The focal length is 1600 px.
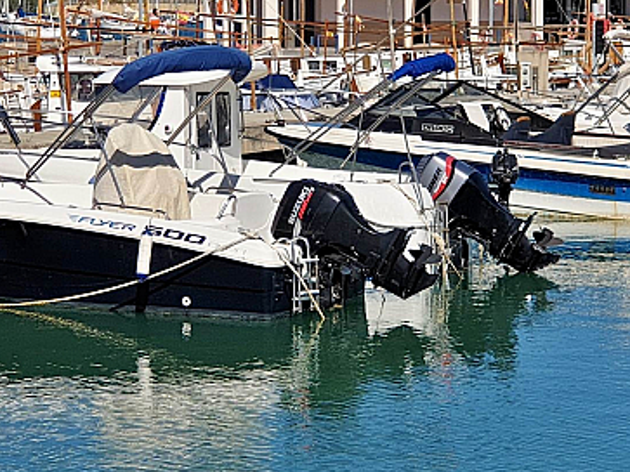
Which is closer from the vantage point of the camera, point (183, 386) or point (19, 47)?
point (183, 386)

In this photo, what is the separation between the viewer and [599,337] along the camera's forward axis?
1774cm

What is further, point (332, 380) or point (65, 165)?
point (65, 165)

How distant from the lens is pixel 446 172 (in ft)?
63.0

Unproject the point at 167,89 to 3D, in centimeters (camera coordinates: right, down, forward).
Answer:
(-185, -184, 2002)

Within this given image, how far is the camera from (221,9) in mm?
57612

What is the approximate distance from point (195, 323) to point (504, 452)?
16.0 ft

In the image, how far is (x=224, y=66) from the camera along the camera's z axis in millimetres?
19743

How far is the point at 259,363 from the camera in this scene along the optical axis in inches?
641

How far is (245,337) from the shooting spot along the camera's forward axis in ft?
55.7

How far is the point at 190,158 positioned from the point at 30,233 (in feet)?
9.46

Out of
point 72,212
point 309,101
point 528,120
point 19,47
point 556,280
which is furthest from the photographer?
point 19,47

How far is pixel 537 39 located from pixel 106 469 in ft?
142

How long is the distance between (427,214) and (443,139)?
8662 millimetres

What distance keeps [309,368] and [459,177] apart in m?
4.03

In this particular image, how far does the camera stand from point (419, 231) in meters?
17.9

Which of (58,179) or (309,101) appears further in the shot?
(309,101)

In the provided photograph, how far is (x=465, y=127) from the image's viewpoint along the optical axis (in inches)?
1079

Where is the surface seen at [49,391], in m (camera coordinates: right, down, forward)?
(-2.53, 1.48, 15.23)

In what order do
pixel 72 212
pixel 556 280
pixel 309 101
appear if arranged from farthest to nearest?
1. pixel 309 101
2. pixel 556 280
3. pixel 72 212

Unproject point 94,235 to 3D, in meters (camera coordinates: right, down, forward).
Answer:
(-2.39, -0.01, 17.32)

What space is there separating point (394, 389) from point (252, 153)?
14411 millimetres

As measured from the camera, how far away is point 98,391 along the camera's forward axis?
50.0 ft
